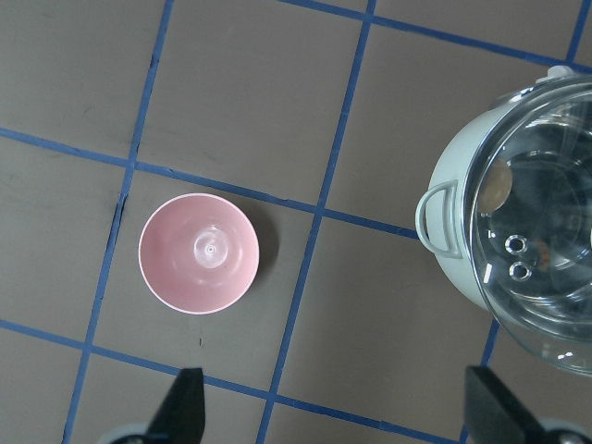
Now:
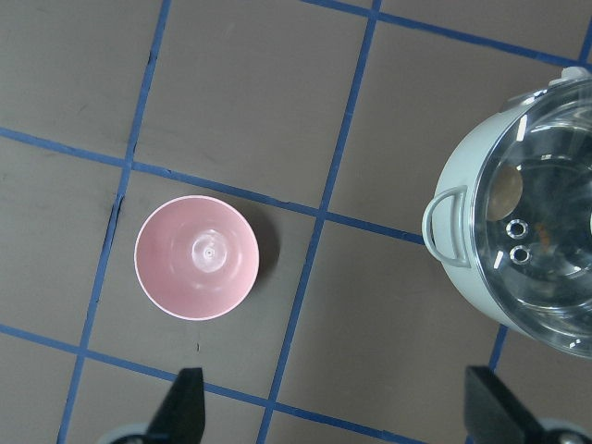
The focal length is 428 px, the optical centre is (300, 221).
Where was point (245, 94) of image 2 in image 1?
[244, 96]
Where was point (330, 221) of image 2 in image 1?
[328, 217]
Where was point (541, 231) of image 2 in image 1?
[531, 225]
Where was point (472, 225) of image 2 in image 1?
[462, 217]
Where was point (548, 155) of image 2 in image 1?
[537, 151]
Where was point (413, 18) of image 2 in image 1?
[406, 20]
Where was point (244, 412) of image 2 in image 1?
[246, 404]
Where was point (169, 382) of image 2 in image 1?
[172, 377]
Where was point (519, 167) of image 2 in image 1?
[509, 163]
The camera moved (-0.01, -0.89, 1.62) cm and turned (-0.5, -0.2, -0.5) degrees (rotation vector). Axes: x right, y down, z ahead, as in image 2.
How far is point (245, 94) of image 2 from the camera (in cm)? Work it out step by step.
Same point in image 1: (244, 96)
Lens distortion: small
With the camera's turn undone = (244, 96) rotated by (0.5, 0.2, 0.5) degrees = (246, 92)
Parallax in y = 92 − 94 = -2 px, too small to triangulate
Estimated depth ≈ 50.6 cm
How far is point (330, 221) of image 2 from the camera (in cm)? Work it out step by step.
Same point in image 1: (328, 217)
Lens distortion: small
With the camera's turn undone = (328, 217) rotated by (0.5, 0.2, 0.5) degrees = (330, 214)
Parallax in y = 214 − 221 = -7 px, too small to triangulate
Estimated depth ≈ 50.7 cm
